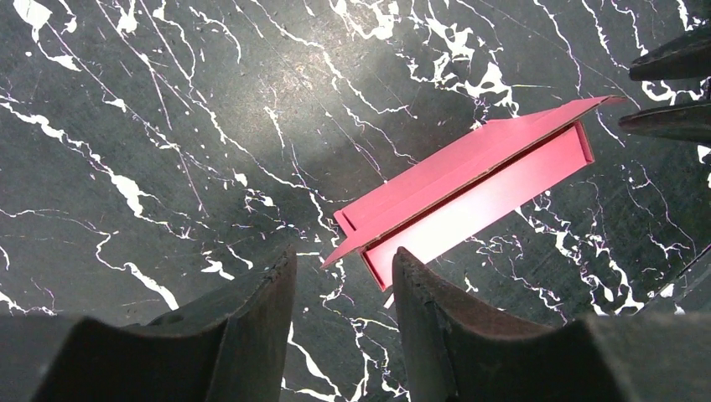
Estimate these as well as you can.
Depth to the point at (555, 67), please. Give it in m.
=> Somewhere near 0.256 m.
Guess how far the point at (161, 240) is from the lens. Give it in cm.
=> The point at (161, 240) sits about 23.2 cm away.
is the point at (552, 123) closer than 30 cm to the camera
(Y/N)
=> Y
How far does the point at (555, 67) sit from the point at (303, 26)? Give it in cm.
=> My estimate is 17.8 cm.
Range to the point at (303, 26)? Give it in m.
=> Its depth is about 0.223 m.
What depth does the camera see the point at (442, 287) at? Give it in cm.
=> The depth is 9.5 cm.
